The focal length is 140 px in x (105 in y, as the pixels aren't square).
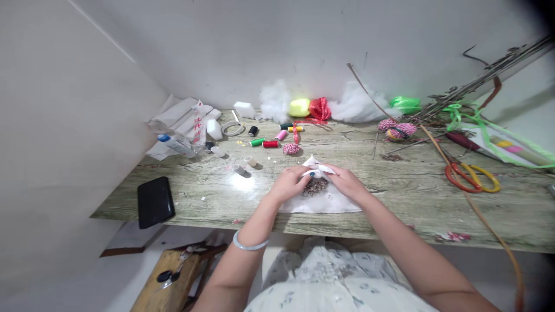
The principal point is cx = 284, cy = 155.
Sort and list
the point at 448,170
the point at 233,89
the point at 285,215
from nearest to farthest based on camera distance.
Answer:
the point at 285,215 → the point at 448,170 → the point at 233,89

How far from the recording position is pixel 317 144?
46.5 centimetres

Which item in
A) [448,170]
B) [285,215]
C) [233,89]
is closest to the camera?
[285,215]

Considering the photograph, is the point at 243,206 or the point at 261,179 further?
the point at 261,179

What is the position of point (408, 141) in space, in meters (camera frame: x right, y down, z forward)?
(0.407, -0.060, 0.449)

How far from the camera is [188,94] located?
22.18 inches

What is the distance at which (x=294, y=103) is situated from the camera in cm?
51.7

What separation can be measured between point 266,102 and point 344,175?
0.445 metres

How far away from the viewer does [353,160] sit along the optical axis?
16.37 inches

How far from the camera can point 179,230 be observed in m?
0.979

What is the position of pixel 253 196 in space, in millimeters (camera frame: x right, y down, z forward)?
(-84, 146, 365)

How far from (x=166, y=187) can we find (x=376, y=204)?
20.94 inches

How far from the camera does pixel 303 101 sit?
1.707ft

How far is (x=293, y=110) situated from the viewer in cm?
51.8

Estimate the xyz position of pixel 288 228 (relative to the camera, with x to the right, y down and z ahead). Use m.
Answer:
(0.009, 0.223, 0.311)

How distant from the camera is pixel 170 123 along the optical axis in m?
0.493

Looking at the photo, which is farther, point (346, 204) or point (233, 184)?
point (233, 184)

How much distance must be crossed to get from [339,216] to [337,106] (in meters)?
0.480

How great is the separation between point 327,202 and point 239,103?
52.9cm

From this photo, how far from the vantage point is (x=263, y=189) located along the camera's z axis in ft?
1.246

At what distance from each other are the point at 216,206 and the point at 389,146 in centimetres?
56.9

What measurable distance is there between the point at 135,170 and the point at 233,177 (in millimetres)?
340

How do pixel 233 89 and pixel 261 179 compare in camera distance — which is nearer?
pixel 261 179
